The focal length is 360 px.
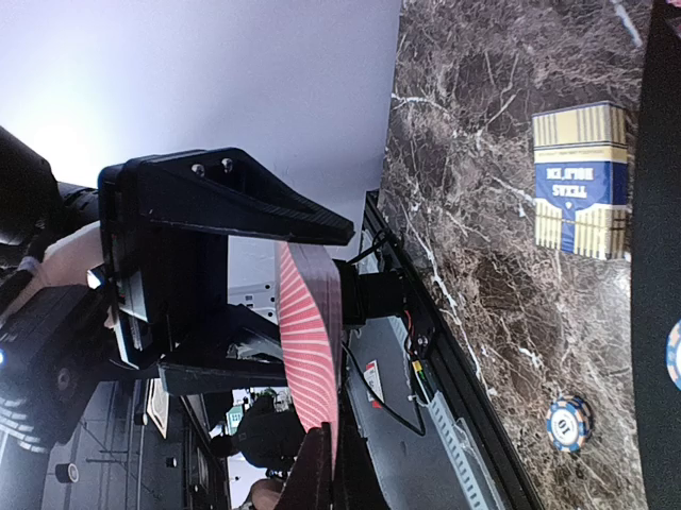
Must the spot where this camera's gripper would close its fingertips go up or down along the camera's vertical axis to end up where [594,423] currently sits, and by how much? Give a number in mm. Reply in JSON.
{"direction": "down", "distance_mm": 63}

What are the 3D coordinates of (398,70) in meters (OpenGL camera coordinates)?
(0.094, 0.255, -0.454)

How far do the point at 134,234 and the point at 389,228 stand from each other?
45.8cm

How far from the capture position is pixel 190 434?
181.80 inches

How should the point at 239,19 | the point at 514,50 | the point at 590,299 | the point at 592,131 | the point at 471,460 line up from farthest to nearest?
the point at 239,19, the point at 471,460, the point at 514,50, the point at 590,299, the point at 592,131

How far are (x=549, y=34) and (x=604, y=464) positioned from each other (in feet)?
0.987

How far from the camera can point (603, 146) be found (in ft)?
0.511

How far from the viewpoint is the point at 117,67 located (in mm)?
419

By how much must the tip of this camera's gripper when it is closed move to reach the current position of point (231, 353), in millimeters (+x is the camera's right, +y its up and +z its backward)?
(-51, 2, -84)

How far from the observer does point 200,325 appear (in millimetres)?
183

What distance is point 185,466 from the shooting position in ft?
13.973

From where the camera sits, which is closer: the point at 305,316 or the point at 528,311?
the point at 305,316

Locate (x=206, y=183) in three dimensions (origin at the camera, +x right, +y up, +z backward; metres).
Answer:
(-0.045, 0.026, -0.125)

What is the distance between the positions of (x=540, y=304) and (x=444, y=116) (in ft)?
0.729

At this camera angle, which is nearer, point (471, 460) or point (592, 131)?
point (592, 131)

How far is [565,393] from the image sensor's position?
21.6 cm

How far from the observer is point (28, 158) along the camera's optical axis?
0.136m

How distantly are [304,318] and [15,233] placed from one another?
15.4 cm

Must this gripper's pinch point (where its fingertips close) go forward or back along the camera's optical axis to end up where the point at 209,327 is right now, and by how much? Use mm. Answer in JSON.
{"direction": "forward", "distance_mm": 88}

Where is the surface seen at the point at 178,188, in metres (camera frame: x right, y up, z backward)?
(-0.054, 0.024, -0.120)

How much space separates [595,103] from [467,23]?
0.189 m

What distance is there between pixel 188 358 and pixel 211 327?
0.100ft

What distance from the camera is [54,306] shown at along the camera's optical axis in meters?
0.092

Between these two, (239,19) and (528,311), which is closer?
(528,311)

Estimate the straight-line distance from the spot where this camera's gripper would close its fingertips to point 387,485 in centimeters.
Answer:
67.8

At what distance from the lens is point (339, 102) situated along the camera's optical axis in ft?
1.743

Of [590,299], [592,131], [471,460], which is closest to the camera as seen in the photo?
[592,131]
